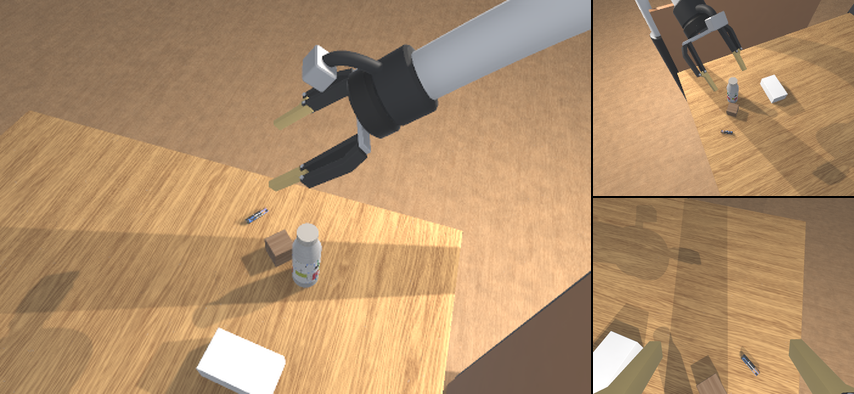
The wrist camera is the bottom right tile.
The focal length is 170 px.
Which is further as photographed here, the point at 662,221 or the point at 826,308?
the point at 826,308

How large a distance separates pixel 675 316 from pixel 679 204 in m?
0.52

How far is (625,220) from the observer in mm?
612

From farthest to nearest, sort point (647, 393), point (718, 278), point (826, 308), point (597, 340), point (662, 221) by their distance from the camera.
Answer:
point (826, 308)
point (662, 221)
point (718, 278)
point (597, 340)
point (647, 393)

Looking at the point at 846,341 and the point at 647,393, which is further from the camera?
the point at 846,341

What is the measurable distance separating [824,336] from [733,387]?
1250mm

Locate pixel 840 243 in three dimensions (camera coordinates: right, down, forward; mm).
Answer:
(1379, -619, 2003)

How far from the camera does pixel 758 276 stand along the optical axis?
0.48 metres

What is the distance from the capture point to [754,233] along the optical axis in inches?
23.51

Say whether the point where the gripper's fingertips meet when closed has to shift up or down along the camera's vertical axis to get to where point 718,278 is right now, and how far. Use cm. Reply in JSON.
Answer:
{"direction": "up", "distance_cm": 8.6}

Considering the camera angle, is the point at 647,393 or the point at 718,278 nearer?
the point at 647,393

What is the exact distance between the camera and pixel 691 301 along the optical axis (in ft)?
1.37

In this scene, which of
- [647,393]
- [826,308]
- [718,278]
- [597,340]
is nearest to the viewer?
[647,393]

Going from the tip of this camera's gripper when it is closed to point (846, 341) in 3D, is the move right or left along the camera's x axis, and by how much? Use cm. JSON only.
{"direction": "right", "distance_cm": 92.6}

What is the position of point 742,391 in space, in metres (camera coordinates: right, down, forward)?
(0.035, 0.172, 0.308)

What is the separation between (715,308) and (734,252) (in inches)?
8.37

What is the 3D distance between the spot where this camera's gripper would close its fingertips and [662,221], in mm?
625

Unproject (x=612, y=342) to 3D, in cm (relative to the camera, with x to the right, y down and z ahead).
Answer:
(-20.3, 8.6, 31.1)

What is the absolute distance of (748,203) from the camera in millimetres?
2493

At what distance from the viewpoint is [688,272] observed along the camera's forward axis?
0.47 metres

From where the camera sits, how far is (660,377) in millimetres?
316

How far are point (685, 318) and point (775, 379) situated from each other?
0.741ft

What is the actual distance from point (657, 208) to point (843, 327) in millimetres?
1515

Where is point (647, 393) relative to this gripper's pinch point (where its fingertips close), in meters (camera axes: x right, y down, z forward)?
(-0.137, 0.134, 0.180)

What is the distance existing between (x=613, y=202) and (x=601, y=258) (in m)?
0.34

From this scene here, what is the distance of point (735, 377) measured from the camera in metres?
0.32

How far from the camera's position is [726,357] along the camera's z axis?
342 millimetres
